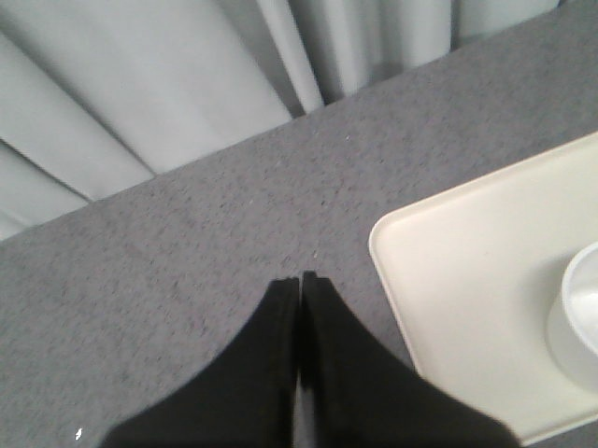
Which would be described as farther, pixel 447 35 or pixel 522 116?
pixel 447 35

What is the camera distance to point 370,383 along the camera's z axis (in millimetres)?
70

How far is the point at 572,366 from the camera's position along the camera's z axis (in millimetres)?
337

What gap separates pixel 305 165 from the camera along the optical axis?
0.543m

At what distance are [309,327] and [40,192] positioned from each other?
0.558m

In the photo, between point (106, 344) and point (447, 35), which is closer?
point (106, 344)

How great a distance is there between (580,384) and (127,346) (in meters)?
0.413

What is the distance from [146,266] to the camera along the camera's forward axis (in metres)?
0.527

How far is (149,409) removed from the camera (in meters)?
0.063

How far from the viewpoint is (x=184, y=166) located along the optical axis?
23.35 inches

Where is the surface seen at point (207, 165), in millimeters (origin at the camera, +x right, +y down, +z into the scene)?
(-117, -48, 583)

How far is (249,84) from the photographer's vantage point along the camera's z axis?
52.4cm

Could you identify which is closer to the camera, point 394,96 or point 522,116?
point 522,116

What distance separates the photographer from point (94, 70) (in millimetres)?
469

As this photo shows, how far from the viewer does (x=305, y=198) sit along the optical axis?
51.9cm

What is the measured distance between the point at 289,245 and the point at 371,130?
0.172 m

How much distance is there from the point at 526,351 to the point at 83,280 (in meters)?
0.468

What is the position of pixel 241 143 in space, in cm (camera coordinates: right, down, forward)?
(-7.5, -7.7, 58.8)

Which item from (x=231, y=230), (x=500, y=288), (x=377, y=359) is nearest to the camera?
(x=377, y=359)

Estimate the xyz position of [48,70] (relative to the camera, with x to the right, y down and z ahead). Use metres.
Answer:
(-0.250, -0.132, 0.459)

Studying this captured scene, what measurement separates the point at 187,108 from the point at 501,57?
37.4cm

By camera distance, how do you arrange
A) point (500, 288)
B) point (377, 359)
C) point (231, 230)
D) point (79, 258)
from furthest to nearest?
point (79, 258)
point (231, 230)
point (500, 288)
point (377, 359)

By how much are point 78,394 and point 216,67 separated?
36.4 centimetres
